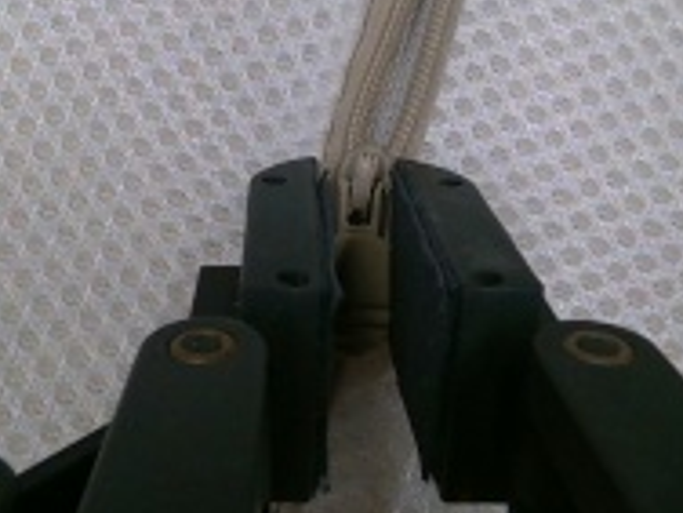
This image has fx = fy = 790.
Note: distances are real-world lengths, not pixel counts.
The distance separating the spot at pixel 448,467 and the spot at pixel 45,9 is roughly 88 mm.
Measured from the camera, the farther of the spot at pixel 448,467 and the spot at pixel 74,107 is the spot at pixel 74,107.
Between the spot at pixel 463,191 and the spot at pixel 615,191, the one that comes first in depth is the spot at pixel 463,191.
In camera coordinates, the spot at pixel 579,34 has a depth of 124 mm.
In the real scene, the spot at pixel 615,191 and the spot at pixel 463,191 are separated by 38 mm, point to point.
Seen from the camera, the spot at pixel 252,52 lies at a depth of 119 mm.
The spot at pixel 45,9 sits 116 mm from the camera.
